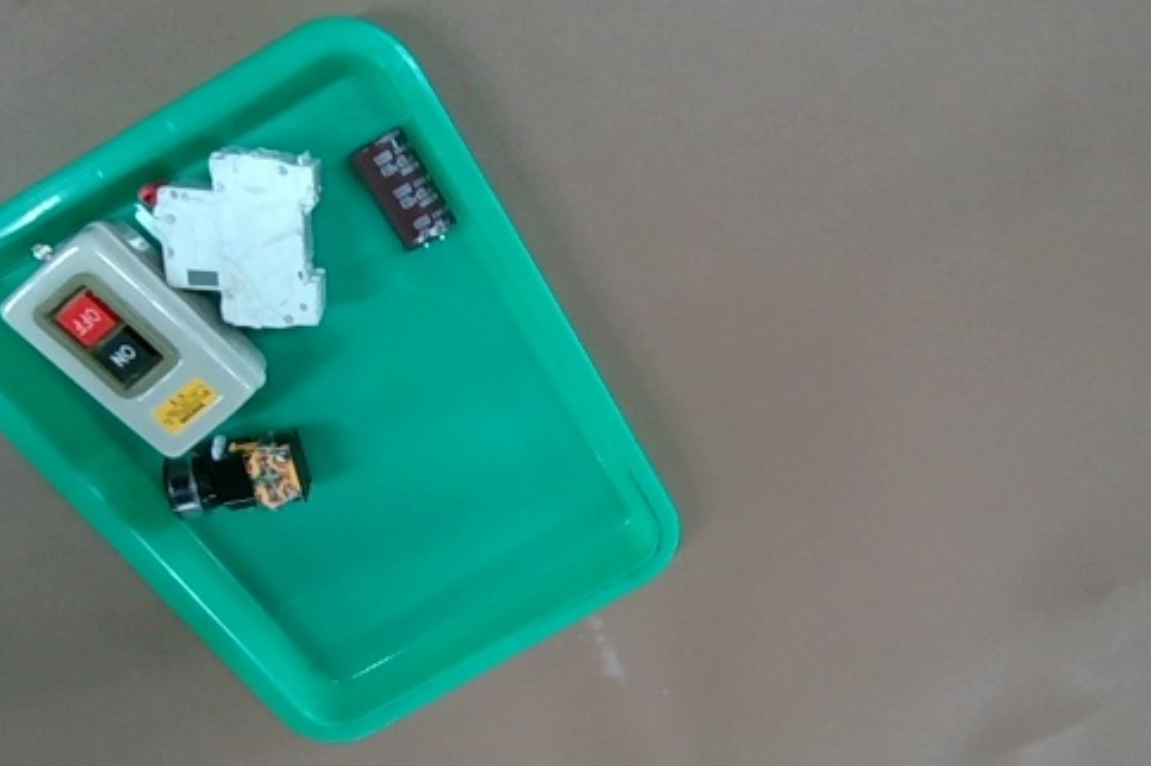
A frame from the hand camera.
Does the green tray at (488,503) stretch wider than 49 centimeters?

No.

